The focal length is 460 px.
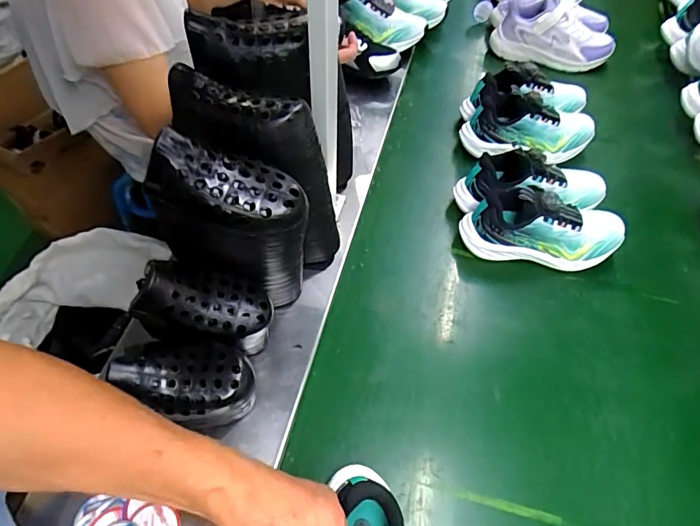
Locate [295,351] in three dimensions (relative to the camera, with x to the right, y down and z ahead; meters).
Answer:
(-0.068, 0.110, 0.572)

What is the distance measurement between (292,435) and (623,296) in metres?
0.497

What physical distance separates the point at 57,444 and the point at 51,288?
964mm

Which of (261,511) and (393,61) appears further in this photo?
(393,61)

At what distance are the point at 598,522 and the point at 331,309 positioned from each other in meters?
0.386

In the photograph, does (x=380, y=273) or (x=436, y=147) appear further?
(x=436, y=147)

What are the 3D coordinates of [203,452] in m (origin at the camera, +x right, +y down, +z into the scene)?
(-0.105, 0.136, 0.330)

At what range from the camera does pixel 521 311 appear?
64.3 centimetres

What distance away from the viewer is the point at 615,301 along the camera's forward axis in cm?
65.2

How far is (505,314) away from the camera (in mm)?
641

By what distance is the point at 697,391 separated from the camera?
22.73 inches

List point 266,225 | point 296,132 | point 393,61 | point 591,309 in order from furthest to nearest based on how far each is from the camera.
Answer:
1. point 393,61
2. point 591,309
3. point 296,132
4. point 266,225

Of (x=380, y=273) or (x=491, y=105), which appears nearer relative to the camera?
(x=380, y=273)

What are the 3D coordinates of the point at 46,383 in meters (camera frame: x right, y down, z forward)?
(-0.193, 0.076, 0.292)

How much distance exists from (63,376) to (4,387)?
0.105 ft

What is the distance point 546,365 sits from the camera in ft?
1.949

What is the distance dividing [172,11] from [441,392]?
0.678 metres

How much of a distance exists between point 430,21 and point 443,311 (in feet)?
2.062

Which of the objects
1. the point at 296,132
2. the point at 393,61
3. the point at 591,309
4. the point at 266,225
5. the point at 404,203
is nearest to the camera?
the point at 266,225

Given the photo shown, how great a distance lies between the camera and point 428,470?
51.8 centimetres

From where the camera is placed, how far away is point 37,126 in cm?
145.4

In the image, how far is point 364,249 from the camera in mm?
695

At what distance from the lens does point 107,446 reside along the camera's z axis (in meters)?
0.302
